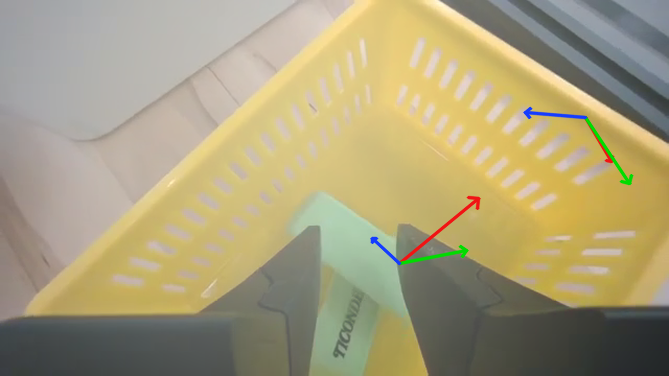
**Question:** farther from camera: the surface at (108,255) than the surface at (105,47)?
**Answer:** No.

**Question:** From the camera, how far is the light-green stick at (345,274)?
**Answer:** 0.118 metres.

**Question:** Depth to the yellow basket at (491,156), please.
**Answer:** 0.132 metres.

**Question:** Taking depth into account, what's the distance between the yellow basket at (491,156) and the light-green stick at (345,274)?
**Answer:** 0.072 metres.

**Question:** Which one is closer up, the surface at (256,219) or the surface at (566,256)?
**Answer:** The surface at (566,256).

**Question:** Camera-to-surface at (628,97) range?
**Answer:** 0.136 metres.

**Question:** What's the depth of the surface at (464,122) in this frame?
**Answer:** 0.130 metres.

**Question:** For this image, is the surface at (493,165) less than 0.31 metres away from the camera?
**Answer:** Yes.

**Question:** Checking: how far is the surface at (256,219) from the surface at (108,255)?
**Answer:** 0.056 metres.

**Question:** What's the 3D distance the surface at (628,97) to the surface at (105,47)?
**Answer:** 0.208 metres.

